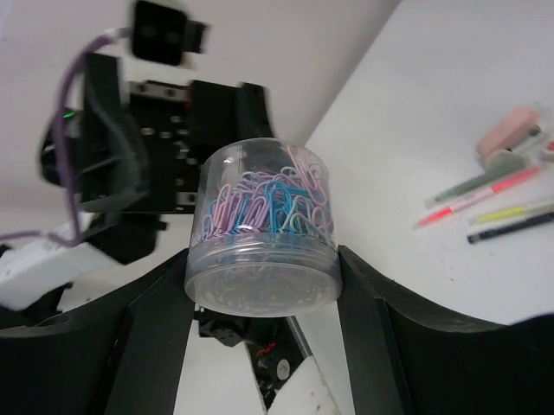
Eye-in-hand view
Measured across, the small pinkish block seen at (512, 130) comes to 2.7 cm.
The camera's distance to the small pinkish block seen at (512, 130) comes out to 34.2 cm.
